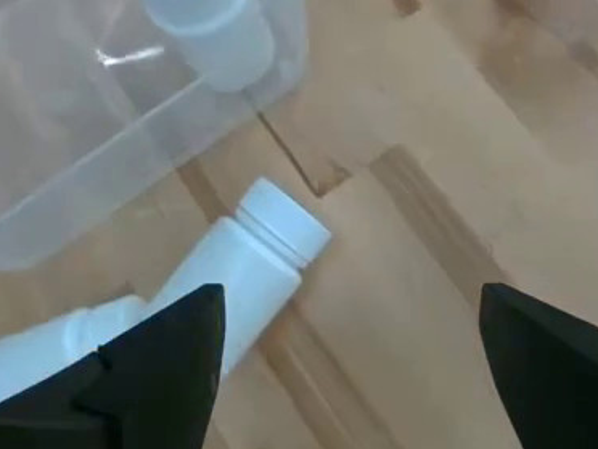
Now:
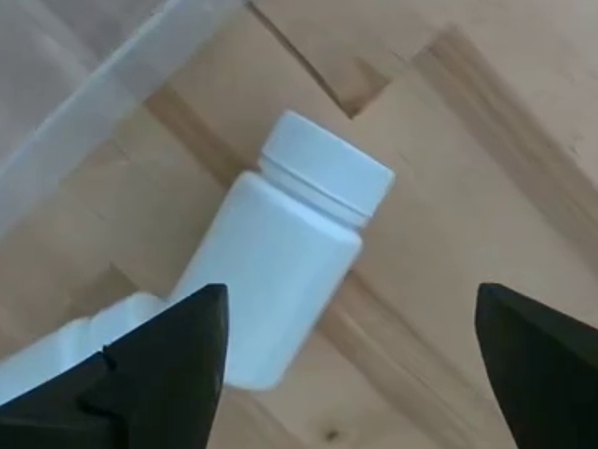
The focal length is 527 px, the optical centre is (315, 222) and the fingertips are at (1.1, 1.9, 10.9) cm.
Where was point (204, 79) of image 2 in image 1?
[221, 162]
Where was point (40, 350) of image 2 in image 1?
[50, 331]
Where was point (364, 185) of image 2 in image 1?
[306, 236]
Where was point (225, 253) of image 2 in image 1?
[199, 270]
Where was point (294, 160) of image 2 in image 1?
[260, 210]
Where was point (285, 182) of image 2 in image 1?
[250, 225]
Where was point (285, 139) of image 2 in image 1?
[256, 195]
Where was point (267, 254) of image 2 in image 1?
[226, 271]
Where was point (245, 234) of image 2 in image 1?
[214, 255]
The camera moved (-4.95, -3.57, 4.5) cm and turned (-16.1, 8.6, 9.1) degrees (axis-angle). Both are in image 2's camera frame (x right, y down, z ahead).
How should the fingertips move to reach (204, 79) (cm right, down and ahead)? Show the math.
In image 1: (221, 162)
Lens distortion: small
Corrected for the turn = (221, 162) rotated by (16.1, -8.6, -9.1) degrees = (104, 22)
Disparity in x = 104 − 204 = -100 px
Pixels from centre = 104 − 315 = -211 px
Depth = (focal length × move right − pixels from centre × move ahead) / disparity = (527 × (-4.95) − (-211) × 4.5) / (-100) = (-2608.65 − (-949.5)) / (-100) = -1659.15 / (-100) = 16.6 cm
Right of the camera = (x − centre x) × depth / focal length = (204 − 315) × 16.6 / 527 = -3.5 cm
Down from the camera = (y − centre y) × depth / focal length = (79 − 222) × 16.6 / 527 = -4.5 cm
Offset = (right, down, depth) − fingertips = (-3.5, -4.5, 16.6) − (1.1, 1.9, 10.9) = (-4.6, -6.4, 5.7) cm
Is that point where the fingertips would close? no
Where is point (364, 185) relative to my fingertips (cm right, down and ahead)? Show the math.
In image 1: (306, 236)
Lens distortion: small
Corrected for the turn = (306, 236) rotated by (16.1, -8.6, -9.1) degrees = (215, 92)
Disparity in x = 215 − 364 = -149 px
Pixels from centre = 215 − 315 = -100 px
Depth = (focal length × move right − pixels from centre × move ahead) / disparity = (527 × (-4.95) − (-100) × 4.5) / (-149) = (-2608.65 − (-450)) / (-149) = -2158.65 / (-149) = 14.5 cm
Right of the camera = (x − centre x) × depth / focal length = (364 − 315) × 14.5 / 527 = 1.3 cm
Down from the camera = (y − centre y) × depth / focal length = (185 − 222) × 14.5 / 527 = -1.0 cm
Offset = (right, down, depth) − fingertips = (1.3, -1.0, 14.5) − (1.1, 1.9, 10.9) = (0.2, -2.9, 3.6) cm
Is that point where the fingertips would close? no
